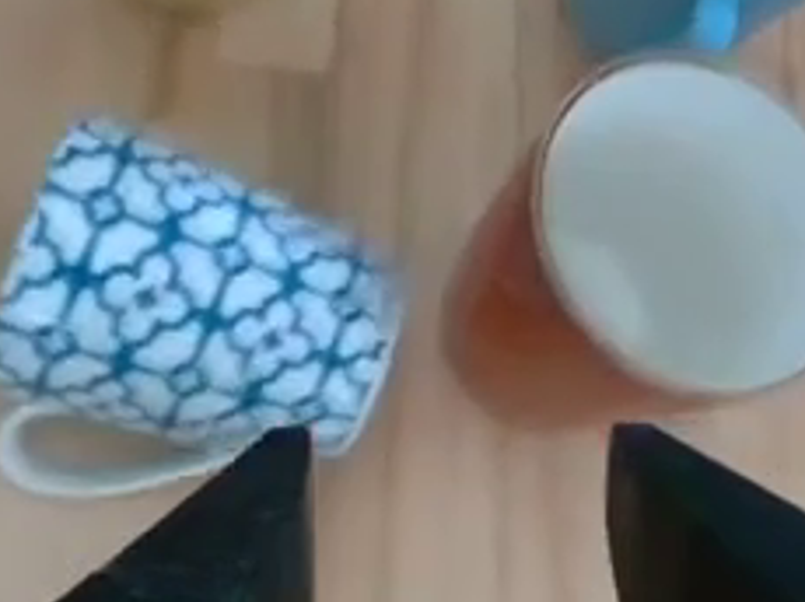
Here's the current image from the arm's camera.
Q1. Can you estimate how wide the patterned blue-and-white mug at <201, 316> actually is? [millimeters] Roughly is fine. Write numbers in words.
A1. one hundred five millimetres

Q2. Report the depth value at the patterned blue-and-white mug at <201, 316>. [millimeters] Roughly is fine. Write numbers in words.
A2. two hundred ninety-six millimetres

Q3. What is the direct line distance between the pale mug at <659, 288> and the patterned blue-and-white mug at <201, 316>? [millimeters] Roughly is fine. Write numbers in words.
A3. one hundred eighteen millimetres

Q4. How far is the pale mug at <659, 288> from me, looking through this camera? [millimeters] Roughly is fine. Write numbers in words.
A4. two hundred ninety-one millimetres

